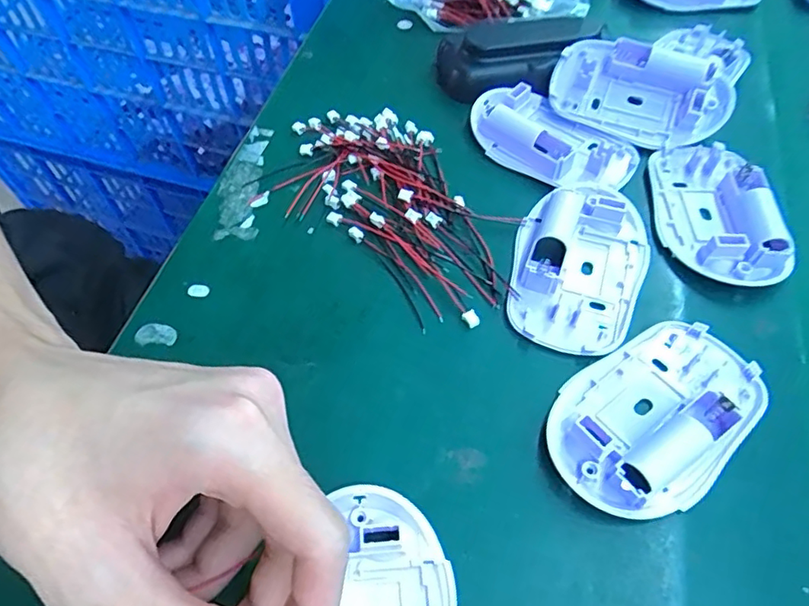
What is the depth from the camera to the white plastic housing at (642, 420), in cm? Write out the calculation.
Opposite edges: (707, 327), (578, 496)
True span parallel to the image plane ≈ 8.6 cm
Span in pixels = sqrt((707 - 578)^2 + (496 - 327)^2) = 213 px
Focal length ≈ 560 px
Distance = focal length * true span / span in pixels = 560 * 8.6 / 213 = 22.6 cm
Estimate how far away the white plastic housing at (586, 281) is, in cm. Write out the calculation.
Opposite edges: (577, 186), (577, 355)
True span parallel to the image plane ≈ 8.1 cm
Span in pixels = 355 - 186 = 169 px
Distance = focal length * true span / span in pixels = 560 * 8.1 / 169 = 26.8 cm
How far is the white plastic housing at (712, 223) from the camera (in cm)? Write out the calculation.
Opposite edges: (654, 226), (787, 226)
True span parallel to the image plane ≈ 6.7 cm
Span in pixels = 787 - 654 = 133 px
Distance = focal length * true span / span in pixels = 560 * 6.7 / 133 = 28.2 cm
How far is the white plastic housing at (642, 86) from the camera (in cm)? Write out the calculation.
Opposite edges: (552, 72), (730, 116)
True span parallel to the image plane ≈ 10.3 cm
Span in pixels = sqrt((730 - 552)^2 + (116 - 72)^2) = 183 px
Distance = focal length * true span / span in pixels = 560 * 10.3 / 183 = 31.5 cm
